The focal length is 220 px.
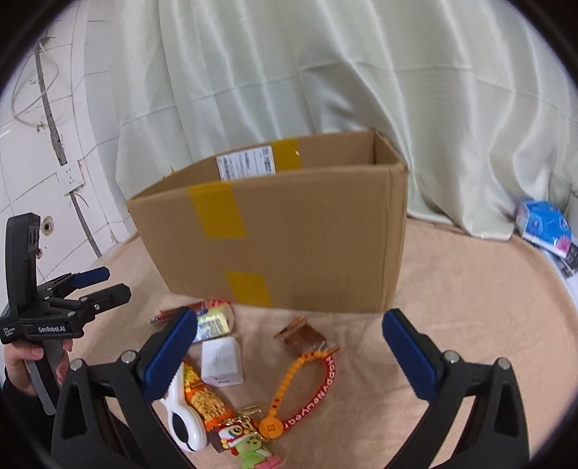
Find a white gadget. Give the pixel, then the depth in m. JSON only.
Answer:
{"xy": [184, 418], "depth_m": 0.123}

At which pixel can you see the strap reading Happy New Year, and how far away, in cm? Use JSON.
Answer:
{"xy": [318, 389], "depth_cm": 15.7}

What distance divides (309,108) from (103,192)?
59.7 cm

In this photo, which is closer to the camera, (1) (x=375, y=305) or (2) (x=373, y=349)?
(2) (x=373, y=349)

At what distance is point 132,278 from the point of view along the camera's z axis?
0.36 metres

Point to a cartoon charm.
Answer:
[245,440]

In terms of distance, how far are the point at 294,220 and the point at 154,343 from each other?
0.13 m

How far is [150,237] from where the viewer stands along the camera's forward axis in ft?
0.80

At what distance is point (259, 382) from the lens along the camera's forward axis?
17.8 cm

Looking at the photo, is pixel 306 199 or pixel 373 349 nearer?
pixel 306 199

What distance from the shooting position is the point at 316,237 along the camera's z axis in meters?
0.18

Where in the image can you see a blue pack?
(545, 224)

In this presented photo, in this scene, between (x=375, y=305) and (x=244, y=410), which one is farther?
(x=375, y=305)

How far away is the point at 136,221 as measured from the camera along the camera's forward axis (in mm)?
237

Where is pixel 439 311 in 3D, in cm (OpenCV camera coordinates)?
(16.6, 7.6, 19.9)

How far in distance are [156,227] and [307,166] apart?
0.880 ft

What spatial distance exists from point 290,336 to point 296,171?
154 millimetres

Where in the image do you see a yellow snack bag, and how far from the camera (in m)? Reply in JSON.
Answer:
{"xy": [202, 397], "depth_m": 0.149}

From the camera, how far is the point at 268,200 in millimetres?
169

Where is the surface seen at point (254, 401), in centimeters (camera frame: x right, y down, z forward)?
(-3.3, 14.2, 16.1)

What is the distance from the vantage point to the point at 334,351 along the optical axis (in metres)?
0.19

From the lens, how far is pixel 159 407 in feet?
0.48

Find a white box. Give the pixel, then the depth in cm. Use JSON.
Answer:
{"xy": [221, 360], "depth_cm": 17.9}
